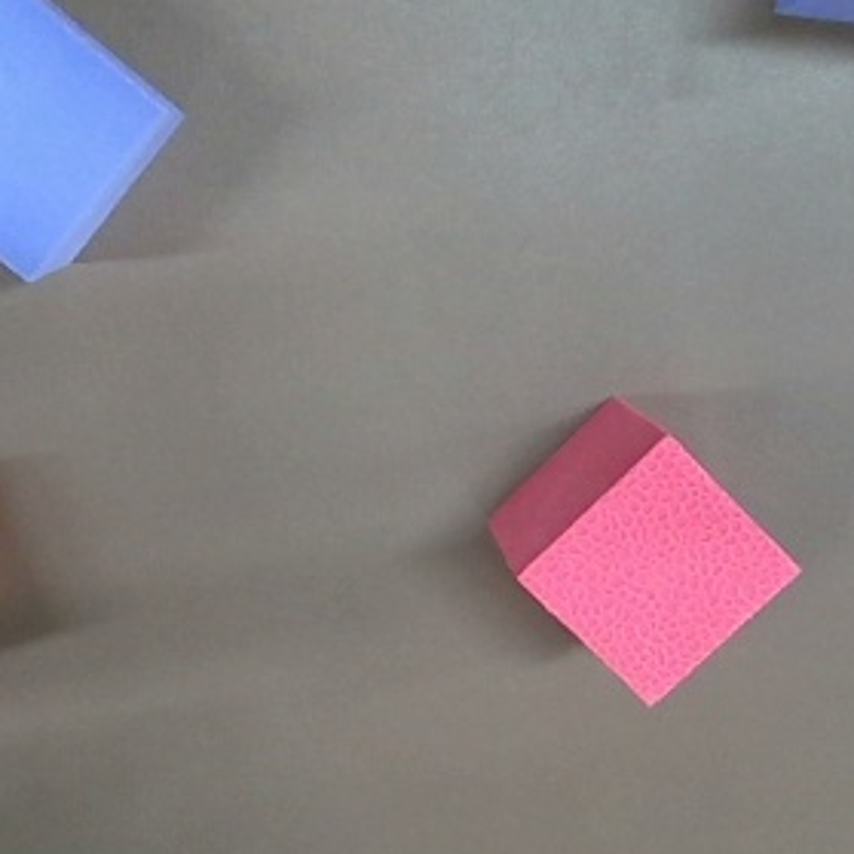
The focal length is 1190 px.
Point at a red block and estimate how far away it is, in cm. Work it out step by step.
Pixel: (619, 537)
Opposite edges: (548, 459), (725, 641)
Apparent size = sqrt((725 - 548)**2 + (641 - 459)**2) = 254 px
Actual size ~ 8.0 cm
Depth = focal length * actual size / apparent size = 1190 * 8.0 / 254 = 37.5 cm
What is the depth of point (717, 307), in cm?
38.5
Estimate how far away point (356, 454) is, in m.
0.395
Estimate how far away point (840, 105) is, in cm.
36.9
